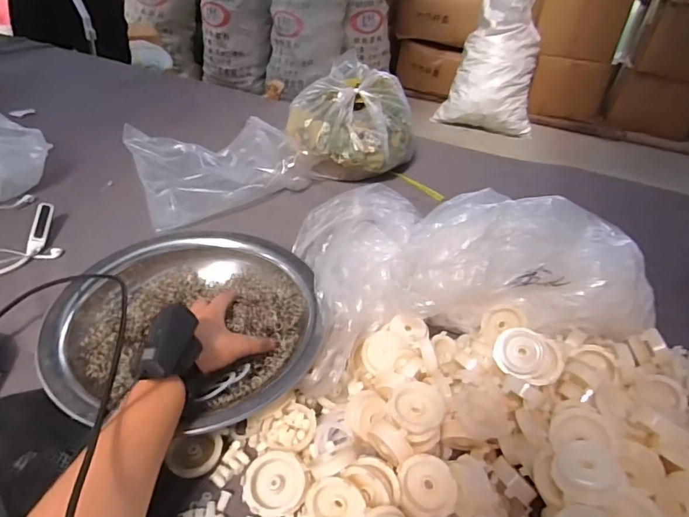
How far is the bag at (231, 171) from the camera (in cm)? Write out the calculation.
Endpoints: (146, 202), (302, 153)
Physical size ~ 30.3 cm
Size in the image = sqrt((302 - 146)**2 + (202 - 153)**2) = 164 px
Focal length ~ 460 px
Depth = focal length * physical size / size in the image = 460 * 30.3 / 164 = 85.0 cm
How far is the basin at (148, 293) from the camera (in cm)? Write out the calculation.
Endpoints: (38, 337), (321, 335)
Physical size ~ 33.0 cm
Size in the image = sqrt((321 - 38)**2 + (337 - 335)**2) = 283 px
Depth = focal length * physical size / size in the image = 460 * 33.0 / 283 = 53.6 cm
